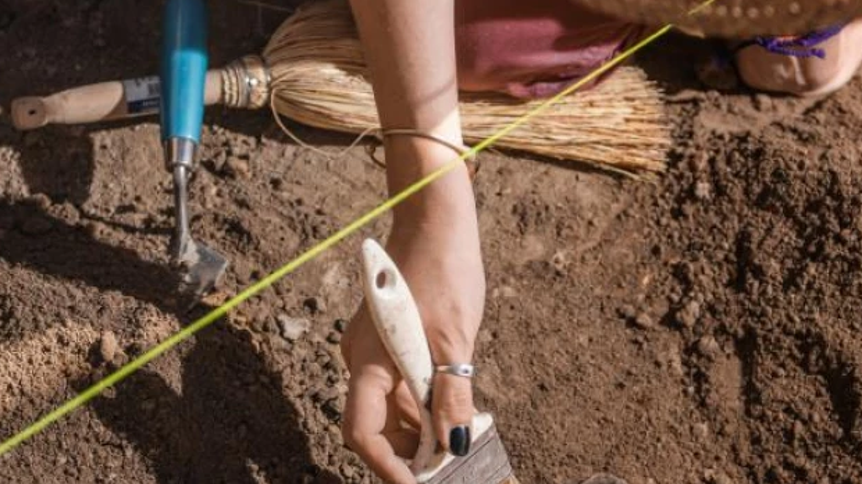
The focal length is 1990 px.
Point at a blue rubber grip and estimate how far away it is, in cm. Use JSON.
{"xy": [182, 66], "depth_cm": 120.7}
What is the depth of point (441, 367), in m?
1.08
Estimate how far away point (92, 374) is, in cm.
113.5
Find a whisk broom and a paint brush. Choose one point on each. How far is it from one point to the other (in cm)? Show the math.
Whisk broom: at (345, 99), depth ≈ 128.0 cm
Paint brush: at (448, 481), depth ≈ 107.5 cm
Gap across the image ≈ 22.3 cm
Depth gap = 128.0 - 107.5 = 20.5 cm
Total distance = sqrt(gap across the image^2 + depth gap^2) = sqrt(22.3^2 + 20.5^2) = 30.3 cm
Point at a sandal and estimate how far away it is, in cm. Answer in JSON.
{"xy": [807, 59], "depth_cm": 128.9}
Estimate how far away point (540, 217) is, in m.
1.26
